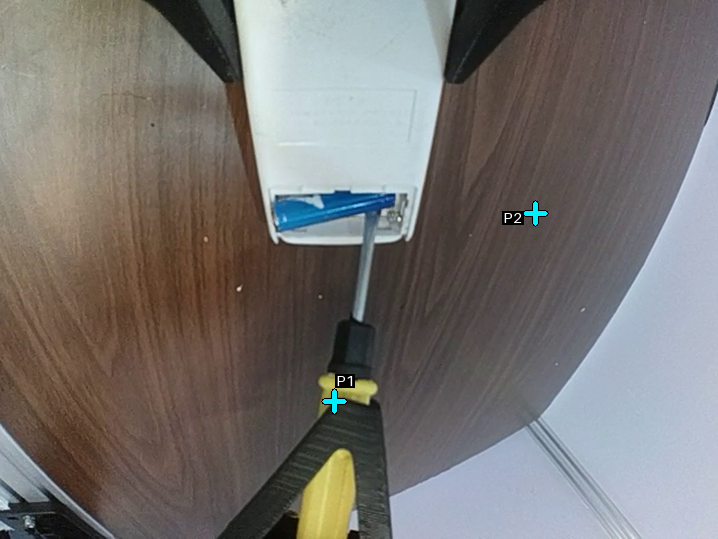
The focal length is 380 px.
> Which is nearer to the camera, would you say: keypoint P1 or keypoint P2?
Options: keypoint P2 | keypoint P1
keypoint P1
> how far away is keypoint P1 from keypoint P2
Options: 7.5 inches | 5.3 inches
7.5 inches
